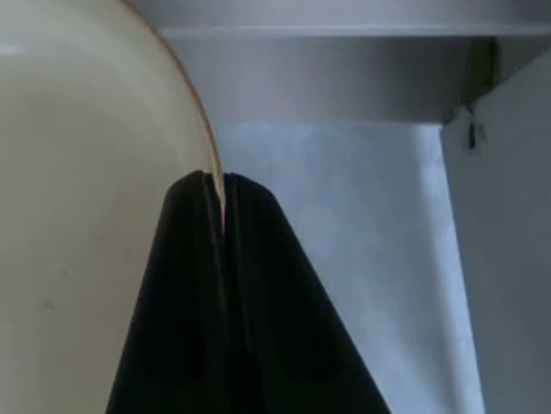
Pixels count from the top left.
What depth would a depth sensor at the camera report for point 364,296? The depth is 84.3 centimetres.
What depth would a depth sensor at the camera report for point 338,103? The depth is 72.4 centimetres.
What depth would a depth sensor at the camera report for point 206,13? The depth is 42.7 centimetres.
